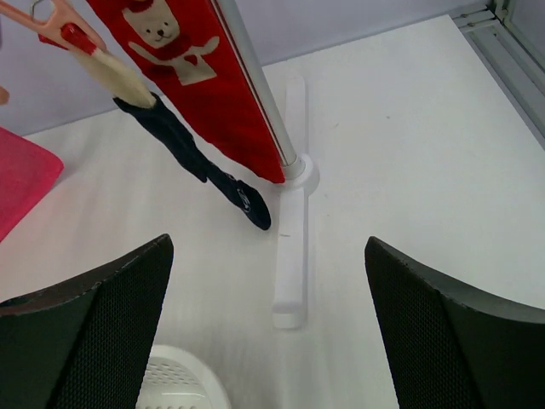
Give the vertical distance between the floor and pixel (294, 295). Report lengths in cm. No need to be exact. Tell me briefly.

Its height is 2 cm.

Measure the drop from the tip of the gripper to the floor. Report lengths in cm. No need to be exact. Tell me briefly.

The tips are 20 cm up.

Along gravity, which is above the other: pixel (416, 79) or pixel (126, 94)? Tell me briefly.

It's pixel (126, 94).

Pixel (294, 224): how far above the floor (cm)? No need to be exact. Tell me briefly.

Its height is 2 cm.

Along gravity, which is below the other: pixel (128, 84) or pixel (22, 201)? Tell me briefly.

It's pixel (22, 201).

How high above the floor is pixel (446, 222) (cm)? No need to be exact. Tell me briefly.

It's 0 cm up.

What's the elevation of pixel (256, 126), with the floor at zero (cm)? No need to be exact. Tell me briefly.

It's 13 cm up.

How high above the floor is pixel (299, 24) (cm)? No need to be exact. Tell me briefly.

It's 4 cm up.

